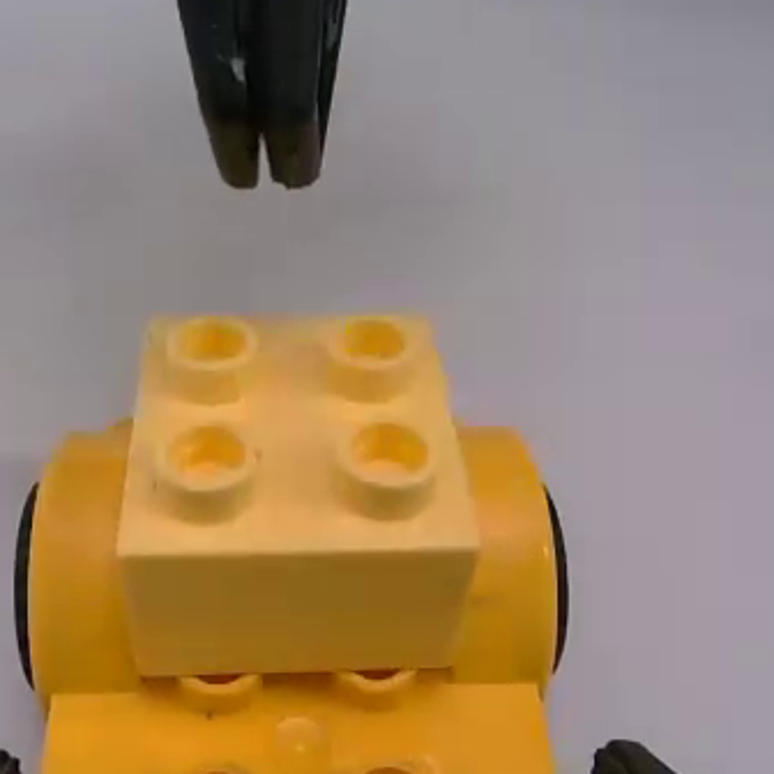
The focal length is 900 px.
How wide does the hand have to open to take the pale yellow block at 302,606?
Close to 3.3 cm.
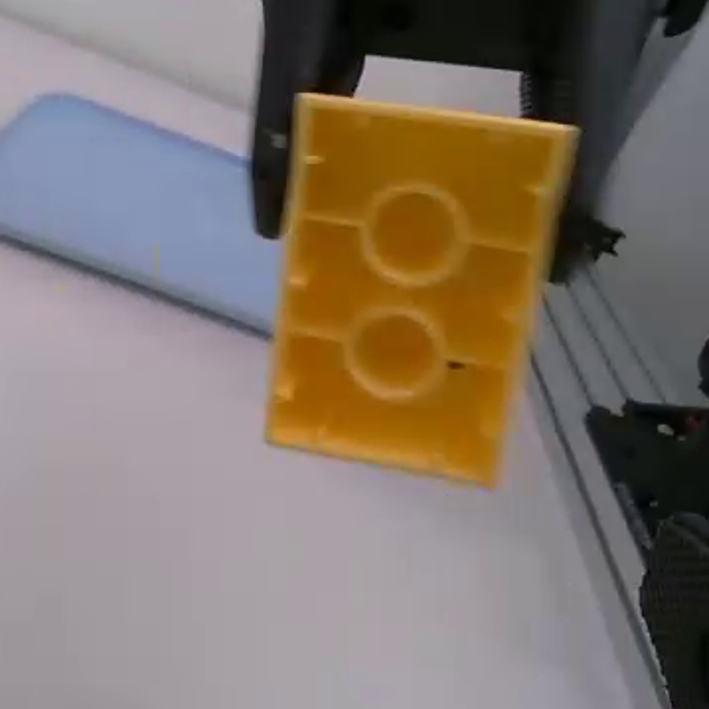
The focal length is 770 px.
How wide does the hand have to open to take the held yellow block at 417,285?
Close to 3.2 cm.
